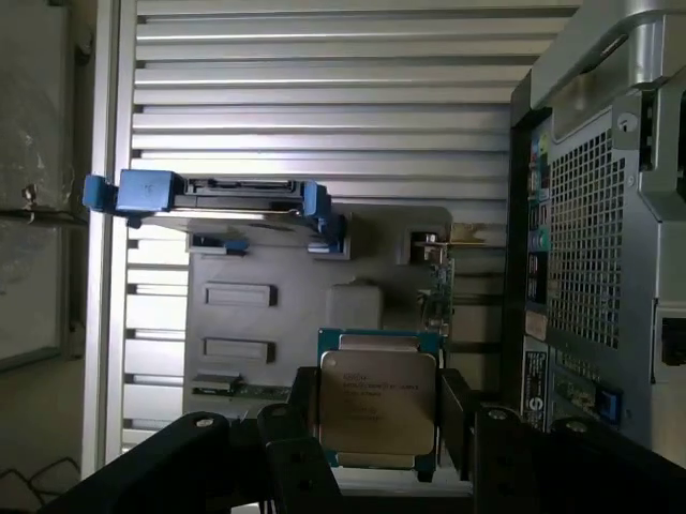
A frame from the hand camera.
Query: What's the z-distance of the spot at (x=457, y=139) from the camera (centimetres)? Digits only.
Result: 35.0
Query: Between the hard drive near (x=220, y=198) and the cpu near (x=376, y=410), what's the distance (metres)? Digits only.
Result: 0.127
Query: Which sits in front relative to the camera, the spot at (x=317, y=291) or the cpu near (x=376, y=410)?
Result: cpu near (x=376, y=410)
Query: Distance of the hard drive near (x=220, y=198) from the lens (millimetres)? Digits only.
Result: 205
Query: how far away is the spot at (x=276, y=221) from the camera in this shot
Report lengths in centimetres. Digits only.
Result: 21.2
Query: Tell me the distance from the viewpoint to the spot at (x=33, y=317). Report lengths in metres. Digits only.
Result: 1.129
